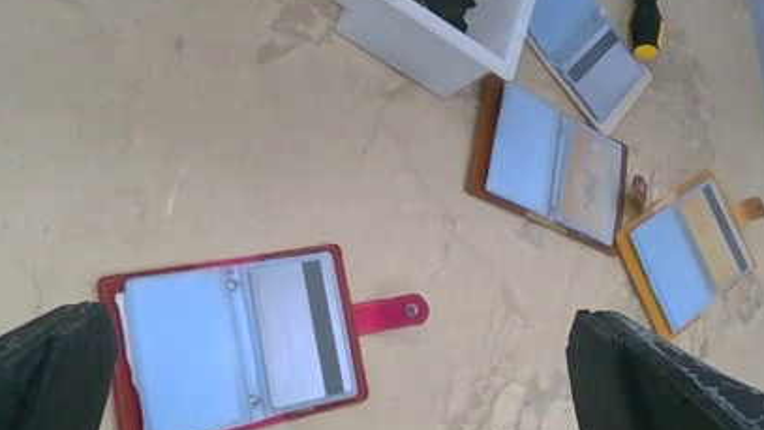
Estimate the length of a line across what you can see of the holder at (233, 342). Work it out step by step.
True size ≈ 10.2 cm
Opposite edges: (252, 255), (278, 420)
Size in pixels = √((278 − 252)² + (420 − 255)²) = 167 px
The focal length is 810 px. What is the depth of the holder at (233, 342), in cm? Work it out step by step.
Depth = focal length × true size ÷ size in pixels = 810 × 10.2 ÷ 167 = 49.5 cm
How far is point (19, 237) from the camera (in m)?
0.451
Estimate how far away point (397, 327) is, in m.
0.558
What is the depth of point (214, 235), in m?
0.509
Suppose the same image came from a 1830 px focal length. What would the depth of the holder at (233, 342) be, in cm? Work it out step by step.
Depth = focal length × true size ÷ size in pixels = 1830 × 10.2 ÷ 167 = 111.8 cm
